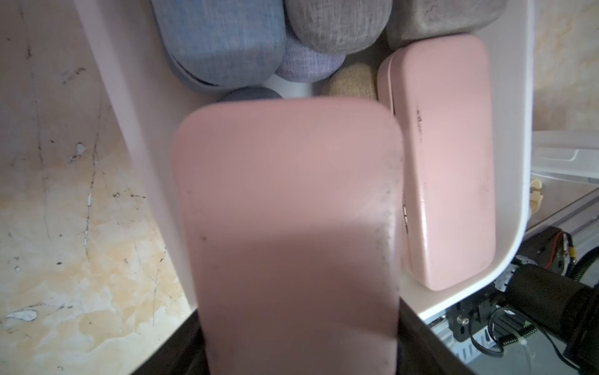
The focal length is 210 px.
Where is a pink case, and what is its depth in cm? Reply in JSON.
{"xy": [433, 77], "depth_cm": 13.2}
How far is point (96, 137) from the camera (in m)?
0.142
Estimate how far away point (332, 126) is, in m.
0.063
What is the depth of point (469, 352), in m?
0.281
